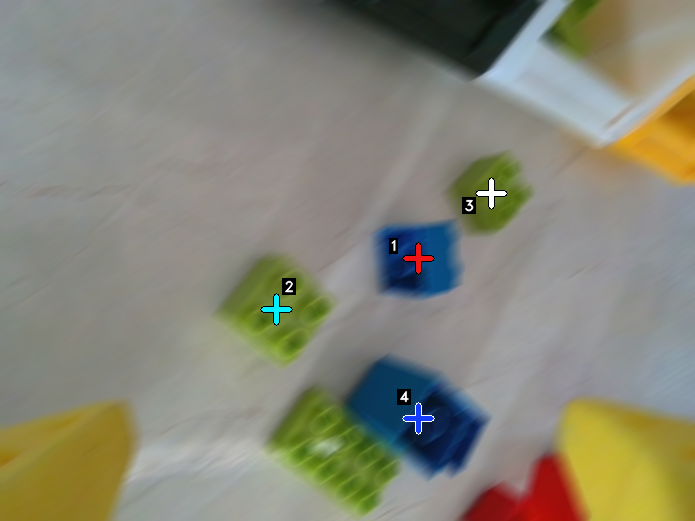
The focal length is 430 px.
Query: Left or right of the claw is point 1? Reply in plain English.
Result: I'm going with right.
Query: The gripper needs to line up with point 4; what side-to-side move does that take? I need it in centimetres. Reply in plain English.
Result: Estimate: 3.2 centimetres right.
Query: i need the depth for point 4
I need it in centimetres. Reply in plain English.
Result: The camera is 17.8 centimetres from point 4.
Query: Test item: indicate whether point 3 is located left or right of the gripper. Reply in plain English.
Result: Right, as far as I can tell.
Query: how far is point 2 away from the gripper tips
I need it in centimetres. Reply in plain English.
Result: Looks like 7.8 centimetres.
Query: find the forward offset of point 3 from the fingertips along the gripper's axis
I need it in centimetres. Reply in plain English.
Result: Still 14.4 centimetres.
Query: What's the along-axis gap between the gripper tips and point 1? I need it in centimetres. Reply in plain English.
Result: Close to 10.8 centimetres.
